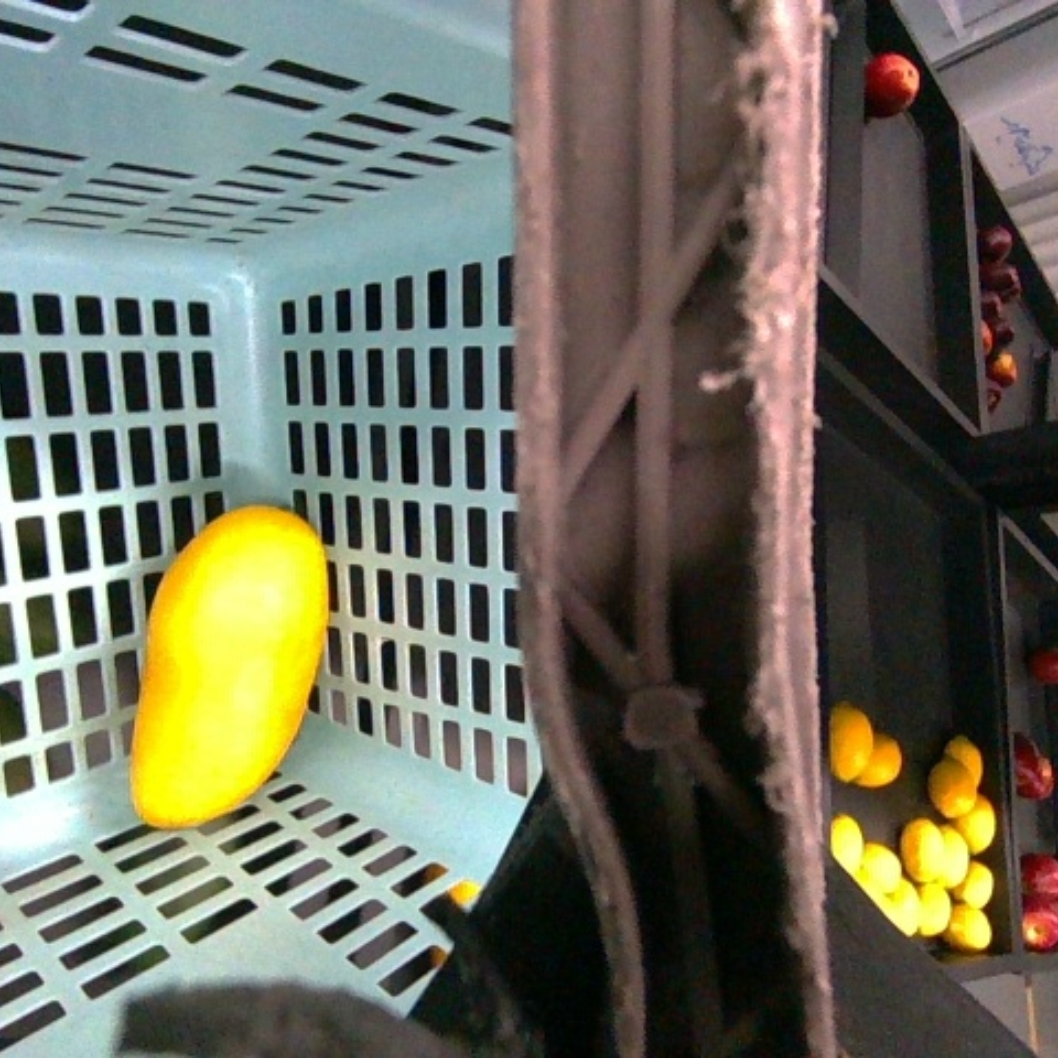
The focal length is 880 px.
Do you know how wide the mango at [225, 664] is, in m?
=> The mango at [225, 664]: about 0.060 m.
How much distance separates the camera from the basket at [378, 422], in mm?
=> About 314 mm from the camera.
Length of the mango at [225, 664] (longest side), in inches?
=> Approximately 4.4 in.
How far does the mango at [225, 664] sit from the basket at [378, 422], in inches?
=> ~3.9 in
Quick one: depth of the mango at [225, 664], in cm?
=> About 29.8 cm.
